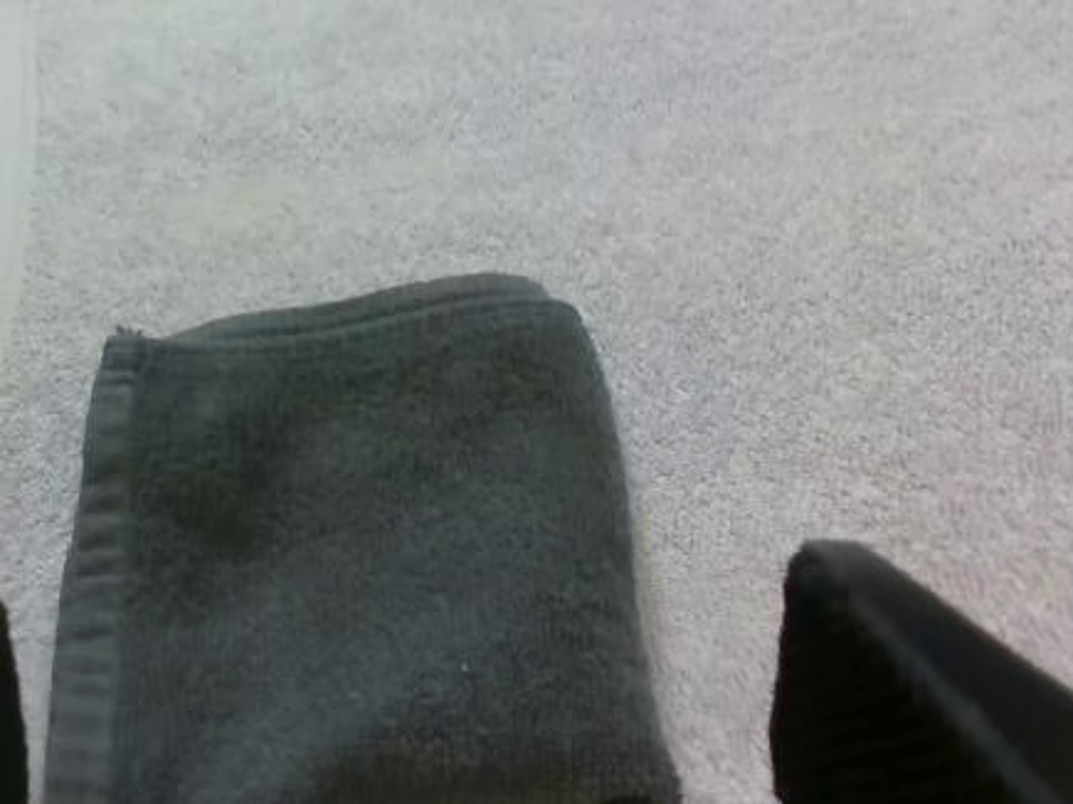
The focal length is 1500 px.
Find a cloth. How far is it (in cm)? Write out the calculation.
Position in the image: (349, 598)
Edge pixels: (65, 580), (629, 559)
Span in the image = √((629 − 65)² + (580 − 559)²) = 564 px
True span ≈ 13.5 cm
Depth = focal length × true span ÷ span in the image = 1500 × 13.5 ÷ 564 = 35.9 cm
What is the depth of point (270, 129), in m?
0.514
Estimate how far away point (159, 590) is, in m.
0.363
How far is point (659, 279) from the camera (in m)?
0.431
